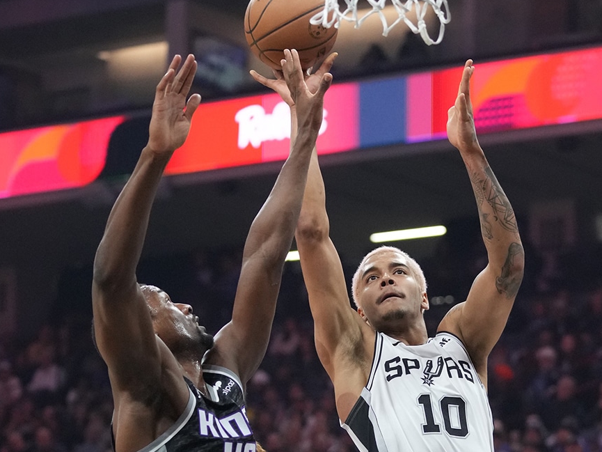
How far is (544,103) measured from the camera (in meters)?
21.6

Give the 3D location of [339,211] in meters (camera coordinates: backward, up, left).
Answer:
(-30.32, 0.20, -0.54)

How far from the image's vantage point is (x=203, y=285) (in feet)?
95.6

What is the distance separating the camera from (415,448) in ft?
25.1

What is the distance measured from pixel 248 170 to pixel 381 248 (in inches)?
624

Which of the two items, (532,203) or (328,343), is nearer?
(328,343)

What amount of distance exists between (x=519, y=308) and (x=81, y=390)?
5979 mm

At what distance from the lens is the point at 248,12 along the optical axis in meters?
8.60

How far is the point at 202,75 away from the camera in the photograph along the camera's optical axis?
86.0ft

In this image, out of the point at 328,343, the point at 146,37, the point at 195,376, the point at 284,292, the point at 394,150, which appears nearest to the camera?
the point at 195,376

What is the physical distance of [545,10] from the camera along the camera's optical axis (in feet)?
75.8

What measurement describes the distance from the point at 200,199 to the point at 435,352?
21.6 m

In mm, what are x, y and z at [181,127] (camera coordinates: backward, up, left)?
(-5583, 249, 303)

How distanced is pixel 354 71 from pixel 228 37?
255 inches

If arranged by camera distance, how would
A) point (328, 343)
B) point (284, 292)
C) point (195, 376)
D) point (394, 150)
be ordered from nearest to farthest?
point (195, 376) → point (328, 343) → point (394, 150) → point (284, 292)

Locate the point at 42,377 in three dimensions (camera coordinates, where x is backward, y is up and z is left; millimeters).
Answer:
(-28703, -1975, 3361)

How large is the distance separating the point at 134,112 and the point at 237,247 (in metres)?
6.57

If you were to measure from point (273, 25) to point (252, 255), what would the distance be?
66.9 inches

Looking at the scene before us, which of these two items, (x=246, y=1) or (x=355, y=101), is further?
(x=246, y=1)

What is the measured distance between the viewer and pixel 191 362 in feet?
20.7

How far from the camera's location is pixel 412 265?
28.8 feet

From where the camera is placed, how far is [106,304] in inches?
211

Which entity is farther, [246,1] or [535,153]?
[246,1]
